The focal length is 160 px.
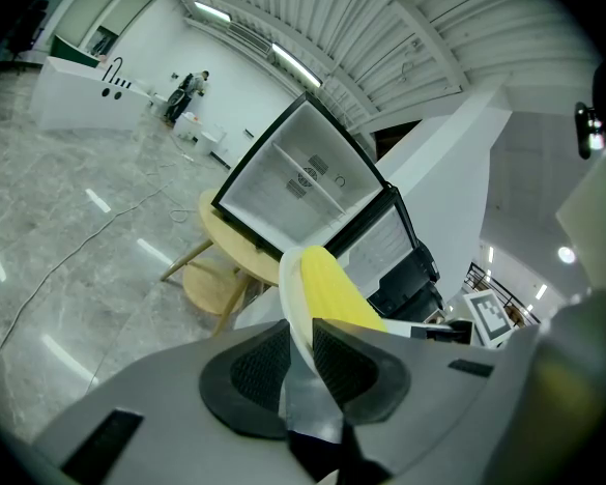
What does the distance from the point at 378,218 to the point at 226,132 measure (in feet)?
13.097

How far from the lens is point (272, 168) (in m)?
0.628

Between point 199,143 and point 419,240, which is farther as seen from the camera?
point 199,143

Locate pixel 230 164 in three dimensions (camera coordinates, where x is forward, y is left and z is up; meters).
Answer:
(3.253, 1.691, 1.850)

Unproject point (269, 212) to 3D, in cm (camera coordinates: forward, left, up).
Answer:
(70.9, 15.3, 13.8)

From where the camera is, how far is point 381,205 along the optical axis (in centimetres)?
48.7

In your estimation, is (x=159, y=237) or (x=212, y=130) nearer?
(x=159, y=237)

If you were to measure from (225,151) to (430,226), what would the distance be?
400.0 centimetres

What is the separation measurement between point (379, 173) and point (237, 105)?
4044 millimetres

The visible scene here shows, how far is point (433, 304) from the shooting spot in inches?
56.40

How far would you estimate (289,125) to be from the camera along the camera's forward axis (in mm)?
439

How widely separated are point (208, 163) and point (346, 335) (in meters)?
3.660

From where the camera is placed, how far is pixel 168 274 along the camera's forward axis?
0.750m

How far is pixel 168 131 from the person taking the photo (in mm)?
2204

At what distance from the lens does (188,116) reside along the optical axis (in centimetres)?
230.0

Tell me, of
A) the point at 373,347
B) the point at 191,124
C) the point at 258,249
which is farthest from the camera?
the point at 191,124

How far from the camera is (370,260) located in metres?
0.645

